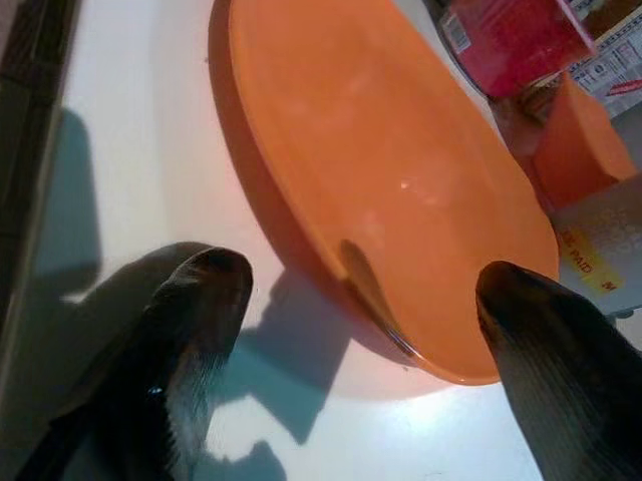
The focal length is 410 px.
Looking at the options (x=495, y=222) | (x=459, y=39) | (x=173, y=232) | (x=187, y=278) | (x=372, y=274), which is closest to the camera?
(x=187, y=278)

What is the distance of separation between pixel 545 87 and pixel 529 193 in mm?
202

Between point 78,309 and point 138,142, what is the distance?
48 millimetres

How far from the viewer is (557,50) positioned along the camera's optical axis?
312 mm

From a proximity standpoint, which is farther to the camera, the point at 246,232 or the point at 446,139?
the point at 446,139

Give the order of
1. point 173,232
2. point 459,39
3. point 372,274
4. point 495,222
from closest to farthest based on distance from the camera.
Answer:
point 173,232 < point 372,274 < point 495,222 < point 459,39

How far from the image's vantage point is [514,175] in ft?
0.83

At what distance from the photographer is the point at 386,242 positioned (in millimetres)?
166

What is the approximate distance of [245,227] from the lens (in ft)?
0.41

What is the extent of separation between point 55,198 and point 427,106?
19.9 centimetres

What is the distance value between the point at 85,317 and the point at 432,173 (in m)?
0.18

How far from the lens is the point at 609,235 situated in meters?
0.23

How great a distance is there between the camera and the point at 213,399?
8.1 centimetres

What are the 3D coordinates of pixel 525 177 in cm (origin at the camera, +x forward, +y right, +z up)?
(25.8, 12.7, 4.0)

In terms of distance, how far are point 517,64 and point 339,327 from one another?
0.981ft

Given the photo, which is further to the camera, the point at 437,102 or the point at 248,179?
the point at 437,102

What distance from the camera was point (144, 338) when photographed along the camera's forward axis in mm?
64

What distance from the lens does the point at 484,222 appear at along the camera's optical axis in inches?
8.83

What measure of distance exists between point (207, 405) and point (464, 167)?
204 millimetres

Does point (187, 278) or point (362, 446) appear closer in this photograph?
point (187, 278)

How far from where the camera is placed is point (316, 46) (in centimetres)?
18.1

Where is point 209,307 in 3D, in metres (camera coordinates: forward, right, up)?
(0.075, -0.021, -0.012)

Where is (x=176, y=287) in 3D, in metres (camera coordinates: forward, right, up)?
(0.078, -0.028, -0.009)
